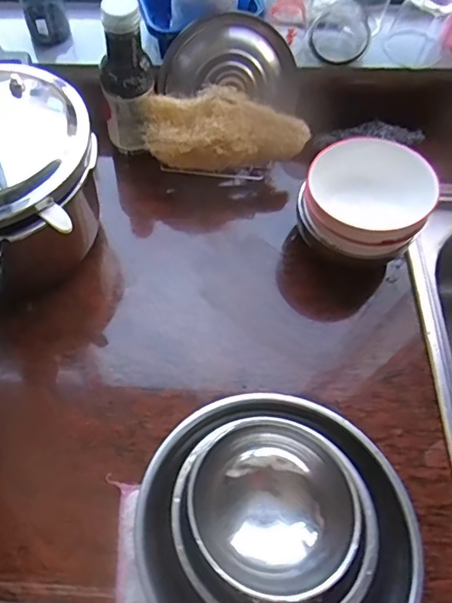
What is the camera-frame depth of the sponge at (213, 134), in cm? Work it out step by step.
Edge pixels: (143, 141), (304, 121)
Actual span parallel to the image plane ≈ 19.4 cm
Span in pixels = √((304 - 143)² + (141 - 121)²) = 162 px
Focal length ≈ 500 px
Depth = focal length · actual span / span in pixels = 500 · 19.4 / 162 = 59.9 cm
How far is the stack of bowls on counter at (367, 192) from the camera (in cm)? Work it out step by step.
Edge pixels: (297, 199), (438, 199)
Actual span parallel to the image plane ≈ 16.3 cm
Span in pixels = 438 - 297 = 141 px
Depth = focal length · actual span / span in pixels = 500 · 16.3 / 141 = 57.8 cm
